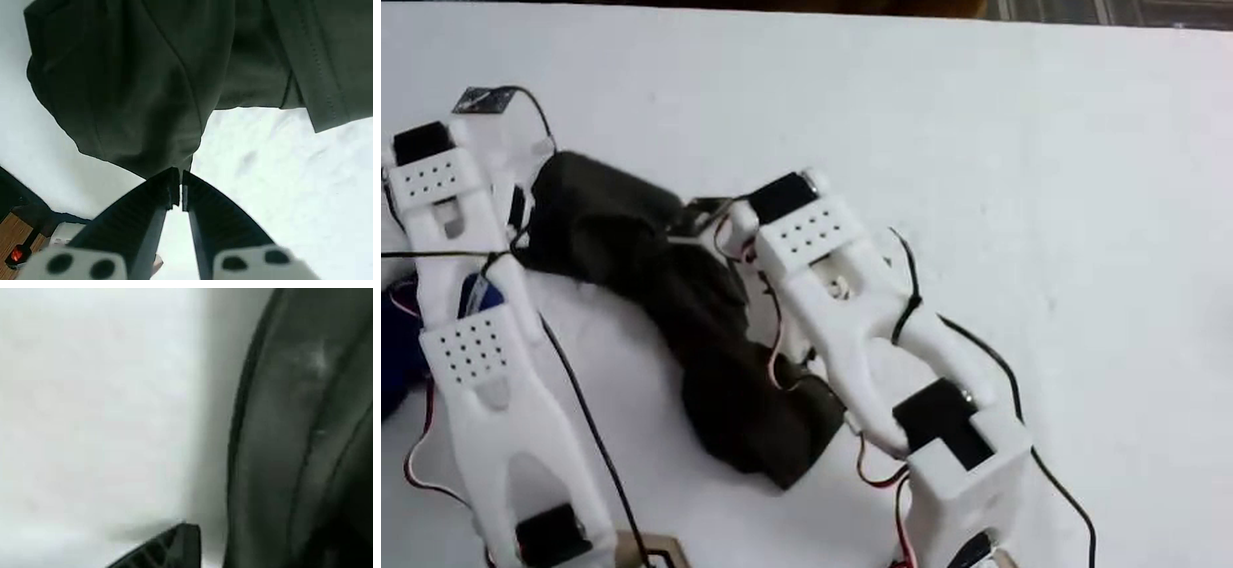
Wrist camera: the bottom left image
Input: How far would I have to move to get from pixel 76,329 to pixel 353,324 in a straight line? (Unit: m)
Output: 0.053
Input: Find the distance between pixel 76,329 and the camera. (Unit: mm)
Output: 113
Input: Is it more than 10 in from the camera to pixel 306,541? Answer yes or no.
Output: No
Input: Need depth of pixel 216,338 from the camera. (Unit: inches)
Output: 4.4
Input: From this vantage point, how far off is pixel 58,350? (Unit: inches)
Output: 4.5
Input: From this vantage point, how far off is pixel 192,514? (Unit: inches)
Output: 5.0
